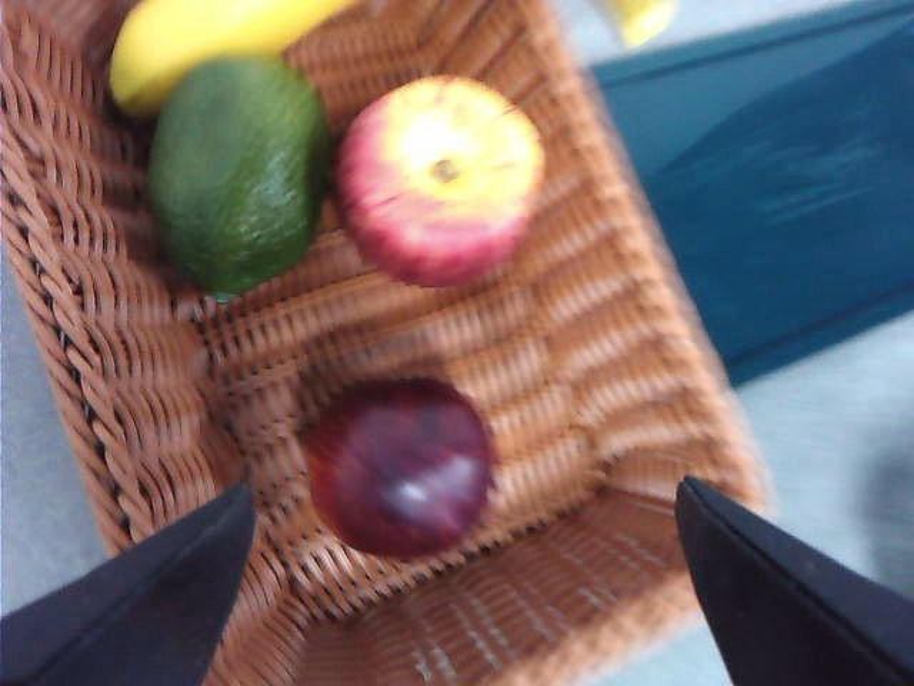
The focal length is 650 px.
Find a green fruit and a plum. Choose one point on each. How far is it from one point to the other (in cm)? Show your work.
Green fruit: pixel (236, 172), depth ≈ 20.6 cm
Plum: pixel (403, 463), depth ≈ 19.2 cm
Offset in the image plane ≈ 10.5 cm
Depth offset = 20.6 - 19.2 = 1.4 cm
Total distance = √(offset in the image plane² + depth offset²) = √(10.5² + 1.4²) = 10.6 cm
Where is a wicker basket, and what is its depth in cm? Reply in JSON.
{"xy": [600, 359], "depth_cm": 25.3}
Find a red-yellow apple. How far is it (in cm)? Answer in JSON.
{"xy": [440, 177], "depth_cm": 20.8}
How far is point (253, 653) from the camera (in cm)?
20.4
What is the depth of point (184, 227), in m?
0.212
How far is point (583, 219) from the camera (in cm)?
24.3
